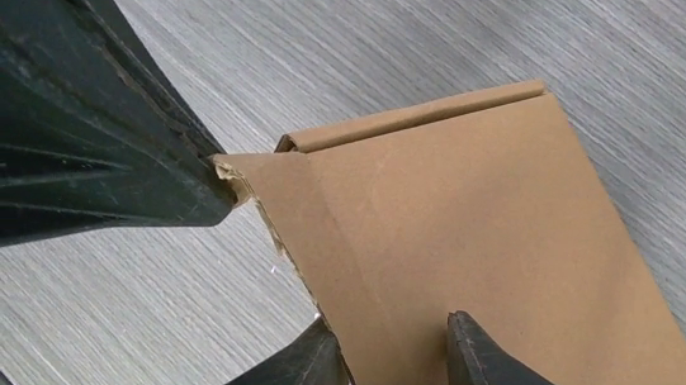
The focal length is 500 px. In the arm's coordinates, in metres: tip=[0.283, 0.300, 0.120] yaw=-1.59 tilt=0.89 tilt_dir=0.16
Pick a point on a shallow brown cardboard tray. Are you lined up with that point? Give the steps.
Shallow brown cardboard tray: pixel (412, 215)
Spot straight below the gripper: (398, 318)
Offset right in the picture ~ 0.002 m
Offset up in the picture ~ 0.032 m
Picture right, in the arm's axes = (cos(yaw), sin(yaw)) = (cos(-1.59), sin(-1.59)) = (-0.019, -1.000)
Picture up, in the arm's axes = (-sin(yaw), cos(yaw)) = (1.000, -0.019)
Move = offset right * picture right + offset up * picture up = 0.002 * (-0.019, -1.000) + 0.032 * (1.000, -0.019) = (0.032, -0.003) m
Goal = tip + move = (0.283, 0.300) + (0.032, -0.003) = (0.315, 0.297) m
Length of the move = sqrt(0.032**2 + (-0.003)**2) = 0.032 m
Lined up (within 0.02 m)? 0.032 >= 0.02, so no
